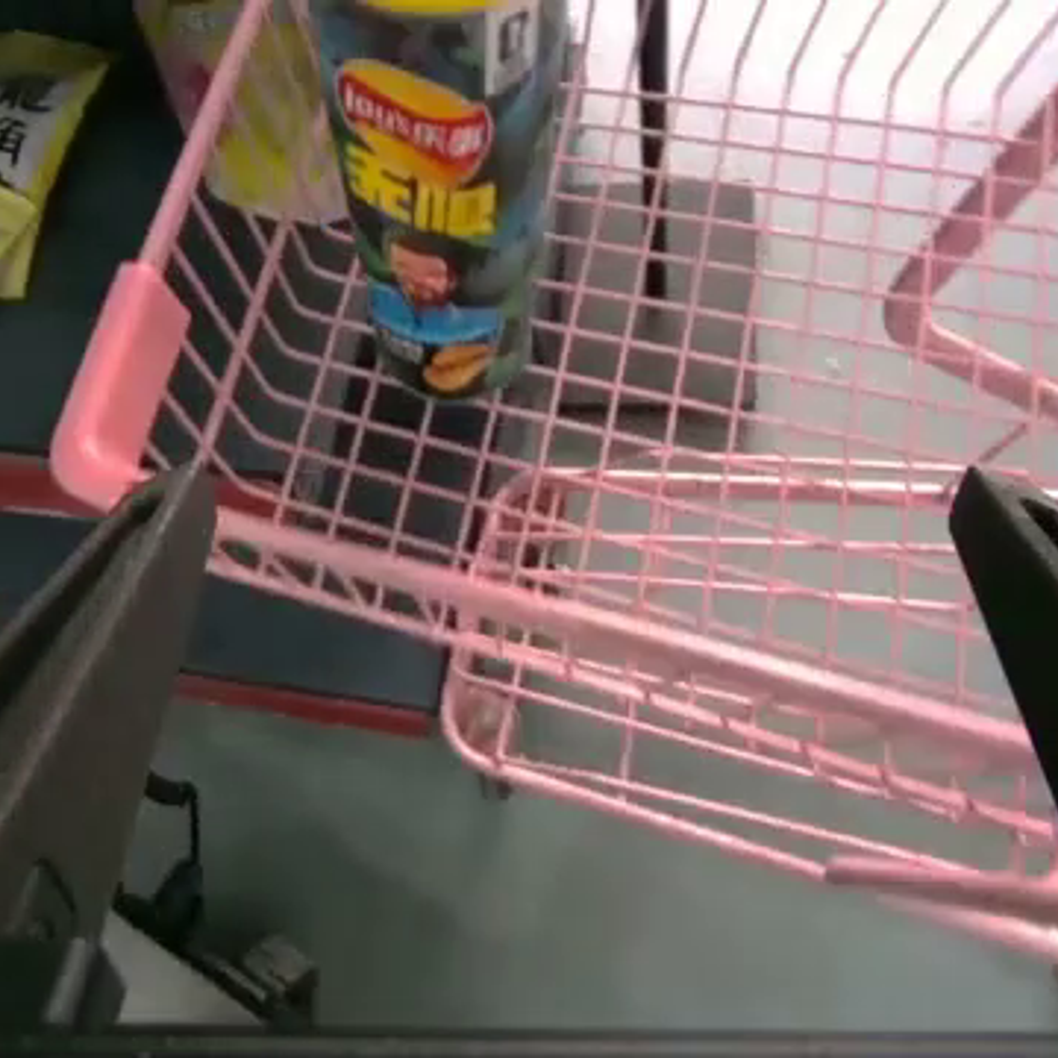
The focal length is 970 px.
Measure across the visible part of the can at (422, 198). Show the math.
Physical size ≈ 6.3 cm
Endpoints: (348, 198), (548, 198)
Size in pixels = 548 − 348 = 200 px
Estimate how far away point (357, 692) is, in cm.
87.4
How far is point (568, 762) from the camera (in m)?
0.934
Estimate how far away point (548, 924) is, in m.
0.913
